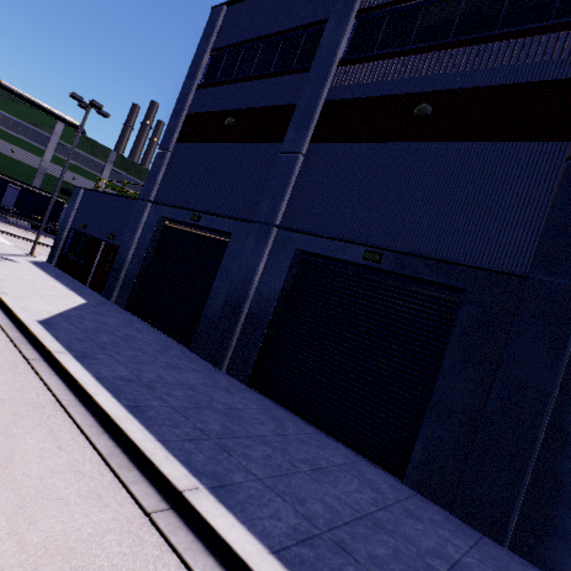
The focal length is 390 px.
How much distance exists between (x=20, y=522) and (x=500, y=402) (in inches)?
311

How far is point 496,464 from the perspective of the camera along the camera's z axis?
25.5 feet

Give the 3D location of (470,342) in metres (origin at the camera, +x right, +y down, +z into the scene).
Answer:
(3.90, 1.18, 8.71)

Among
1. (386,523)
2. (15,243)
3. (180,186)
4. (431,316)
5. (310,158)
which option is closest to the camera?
(386,523)

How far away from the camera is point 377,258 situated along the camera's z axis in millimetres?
10268

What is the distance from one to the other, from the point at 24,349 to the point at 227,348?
571cm

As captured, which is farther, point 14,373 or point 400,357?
point 400,357

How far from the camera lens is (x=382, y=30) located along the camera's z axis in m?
12.3

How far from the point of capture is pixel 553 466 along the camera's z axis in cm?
747

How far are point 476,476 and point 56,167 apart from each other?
59638 mm

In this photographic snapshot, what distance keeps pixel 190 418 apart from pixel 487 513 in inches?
227

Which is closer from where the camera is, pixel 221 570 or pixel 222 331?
pixel 221 570

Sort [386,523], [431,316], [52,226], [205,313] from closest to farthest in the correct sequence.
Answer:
[386,523] < [431,316] < [205,313] < [52,226]

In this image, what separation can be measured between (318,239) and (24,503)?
9.19 meters

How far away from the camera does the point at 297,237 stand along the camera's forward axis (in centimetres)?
1218

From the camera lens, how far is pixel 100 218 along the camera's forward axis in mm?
20552

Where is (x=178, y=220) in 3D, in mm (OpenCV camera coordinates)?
(-4539, -2776, 16218)

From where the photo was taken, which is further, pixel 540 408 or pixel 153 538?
pixel 540 408

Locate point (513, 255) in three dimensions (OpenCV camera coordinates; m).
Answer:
(4.77, -0.65, 8.62)

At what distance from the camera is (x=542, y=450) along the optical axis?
762 cm

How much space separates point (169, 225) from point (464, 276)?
12417 mm

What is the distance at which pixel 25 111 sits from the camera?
47452 millimetres

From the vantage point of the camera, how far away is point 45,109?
49.6 m
